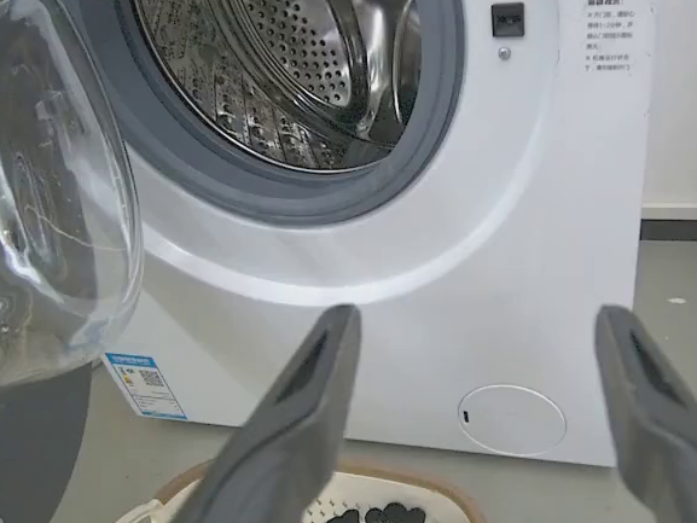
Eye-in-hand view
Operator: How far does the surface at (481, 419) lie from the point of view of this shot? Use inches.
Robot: about 23.8 in
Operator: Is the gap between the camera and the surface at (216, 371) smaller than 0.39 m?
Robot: no
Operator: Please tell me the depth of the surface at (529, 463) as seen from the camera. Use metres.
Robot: about 0.647 m
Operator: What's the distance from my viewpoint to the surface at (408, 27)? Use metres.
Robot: about 0.777 m
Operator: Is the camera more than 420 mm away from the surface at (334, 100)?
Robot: yes
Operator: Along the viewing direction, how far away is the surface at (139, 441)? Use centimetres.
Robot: about 83.1 cm
